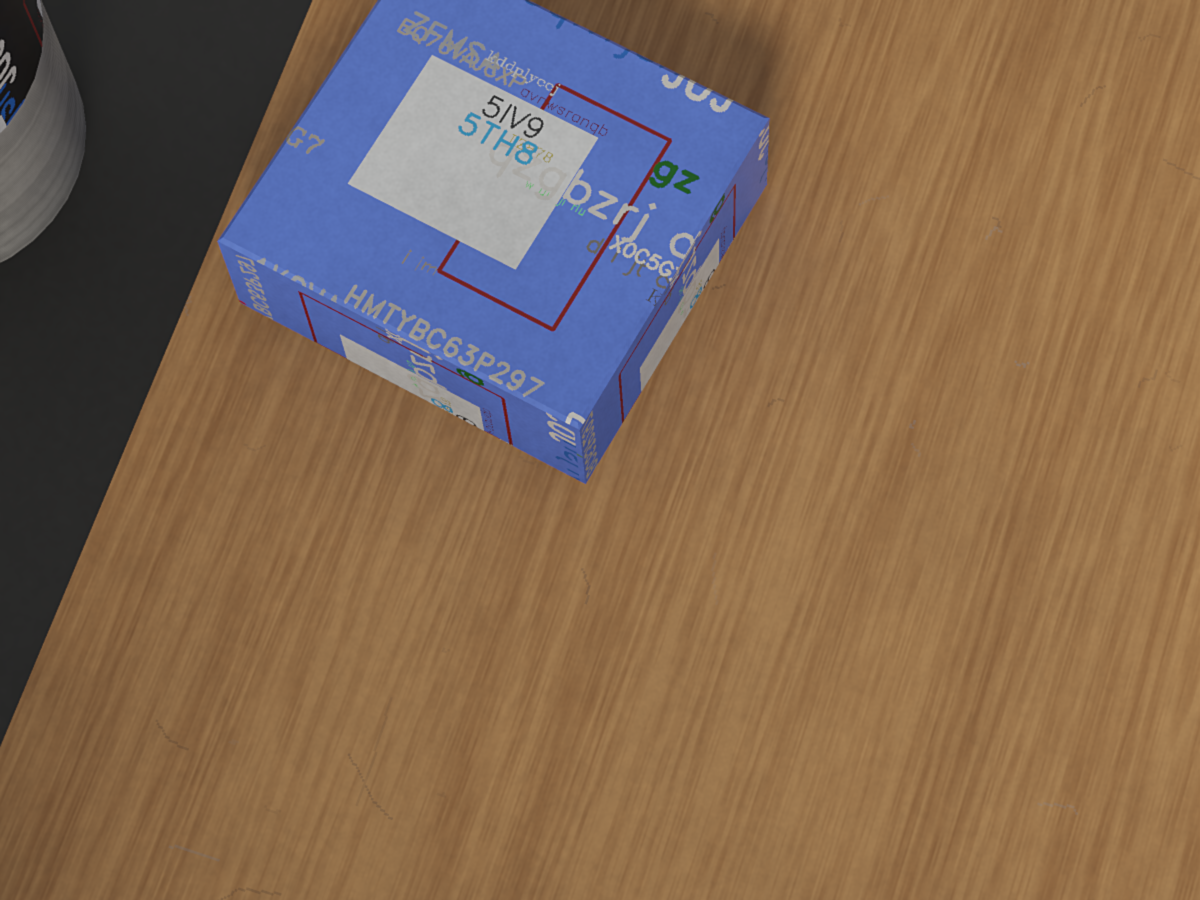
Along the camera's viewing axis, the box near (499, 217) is 53.9 cm out.
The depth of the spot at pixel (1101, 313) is 56.0 cm.
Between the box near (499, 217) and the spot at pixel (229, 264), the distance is 5.1 cm.
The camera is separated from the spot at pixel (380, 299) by 53.4 cm.
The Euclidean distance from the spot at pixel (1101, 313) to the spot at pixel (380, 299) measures 13.4 cm.
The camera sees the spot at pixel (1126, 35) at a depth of 58.0 cm.
